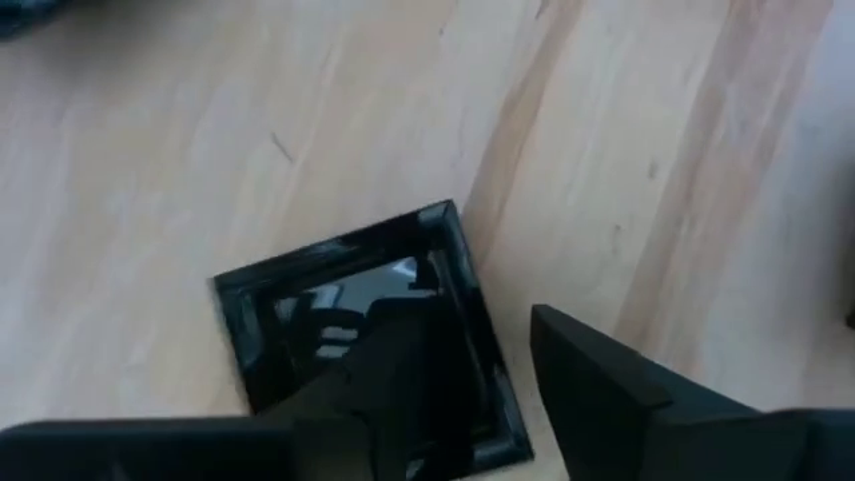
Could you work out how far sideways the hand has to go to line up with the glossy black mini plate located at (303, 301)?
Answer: Should be 1.6 inches to the left.
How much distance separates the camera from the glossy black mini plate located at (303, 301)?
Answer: I'd say 3.9 inches.
